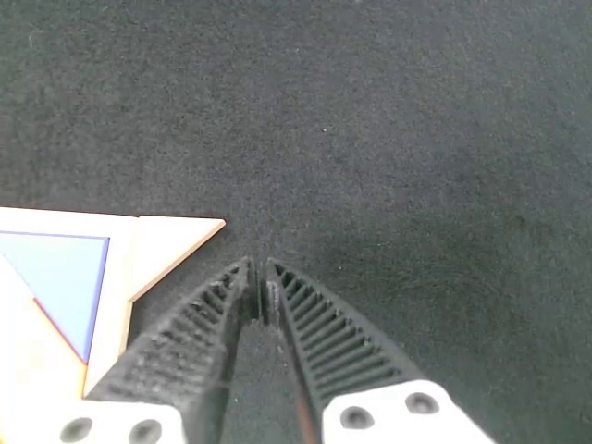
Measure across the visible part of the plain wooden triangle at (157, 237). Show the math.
Real span ≈ 2.6 cm
Opposite edges: (139, 216), (178, 263)
Apparent span = √((178 − 139)² + (263 − 216)²) = 61 px
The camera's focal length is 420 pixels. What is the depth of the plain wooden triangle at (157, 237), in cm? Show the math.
Distance from the camera = focal length × real span / apparent span = 420 × 2.6 / 61 = 17.9 cm
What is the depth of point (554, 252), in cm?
19.2
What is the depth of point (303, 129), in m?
0.201
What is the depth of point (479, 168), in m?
0.202
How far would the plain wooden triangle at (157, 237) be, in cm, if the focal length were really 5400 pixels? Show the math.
Distance from the camera = focal length × real span / apparent span = 5400 × 2.6 / 61 = 230.2 cm
